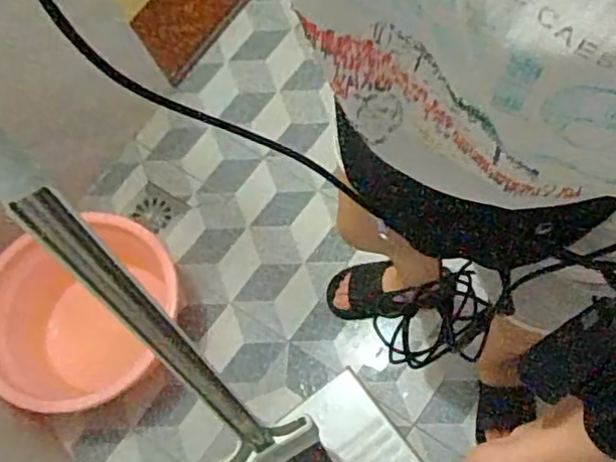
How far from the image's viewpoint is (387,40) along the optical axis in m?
0.298

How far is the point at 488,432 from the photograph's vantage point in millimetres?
1046

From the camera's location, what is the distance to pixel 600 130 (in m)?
0.224

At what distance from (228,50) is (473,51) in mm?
1383

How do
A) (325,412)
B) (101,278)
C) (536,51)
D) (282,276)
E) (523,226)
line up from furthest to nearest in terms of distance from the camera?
(282,276) > (325,412) > (101,278) > (523,226) > (536,51)

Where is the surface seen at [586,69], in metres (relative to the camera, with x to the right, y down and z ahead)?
(0.089, -0.051, 0.196)

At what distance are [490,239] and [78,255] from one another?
0.294 metres

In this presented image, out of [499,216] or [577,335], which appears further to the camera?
[499,216]

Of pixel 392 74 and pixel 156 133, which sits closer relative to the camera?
pixel 392 74

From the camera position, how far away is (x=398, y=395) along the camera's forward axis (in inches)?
45.03

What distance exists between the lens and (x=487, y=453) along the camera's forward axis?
1.380 feet

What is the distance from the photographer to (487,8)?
20.8 centimetres

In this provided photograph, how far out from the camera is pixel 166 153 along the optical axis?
1500 millimetres

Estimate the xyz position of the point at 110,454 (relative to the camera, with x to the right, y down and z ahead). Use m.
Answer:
(-0.361, 0.423, 1.234)

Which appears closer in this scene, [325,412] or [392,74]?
[392,74]

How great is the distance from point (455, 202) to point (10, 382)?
0.976m

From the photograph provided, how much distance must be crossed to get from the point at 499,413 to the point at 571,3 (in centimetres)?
96.7

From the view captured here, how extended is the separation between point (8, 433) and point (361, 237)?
723 millimetres

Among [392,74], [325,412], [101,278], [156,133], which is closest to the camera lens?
[392,74]

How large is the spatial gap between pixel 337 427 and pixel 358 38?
0.943 m

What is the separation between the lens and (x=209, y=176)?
144.6 centimetres

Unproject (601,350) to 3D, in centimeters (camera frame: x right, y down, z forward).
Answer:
(17.0, 6.8, 33.7)

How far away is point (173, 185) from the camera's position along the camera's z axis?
1.455m
